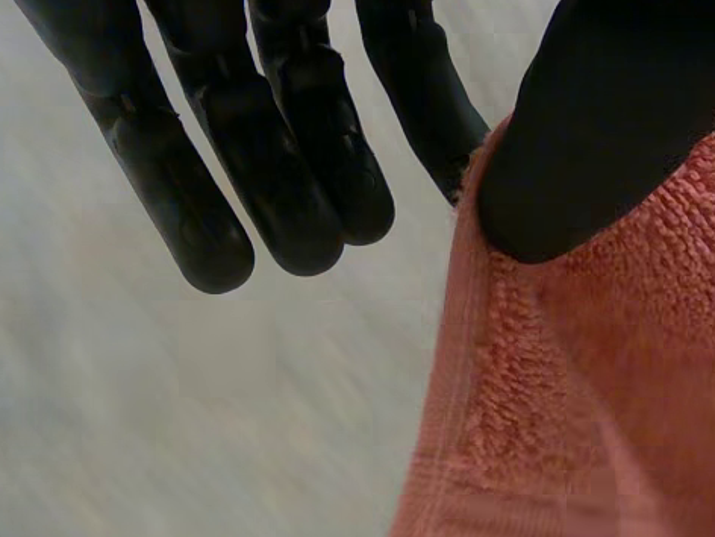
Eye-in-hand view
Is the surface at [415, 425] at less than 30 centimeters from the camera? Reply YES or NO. NO.
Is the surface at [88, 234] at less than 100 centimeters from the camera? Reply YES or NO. YES.
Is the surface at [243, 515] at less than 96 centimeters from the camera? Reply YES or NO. YES.
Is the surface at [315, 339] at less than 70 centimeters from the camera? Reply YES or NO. YES.
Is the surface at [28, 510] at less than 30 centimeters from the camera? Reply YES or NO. NO.
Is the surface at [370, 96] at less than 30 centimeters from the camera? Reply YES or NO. NO.
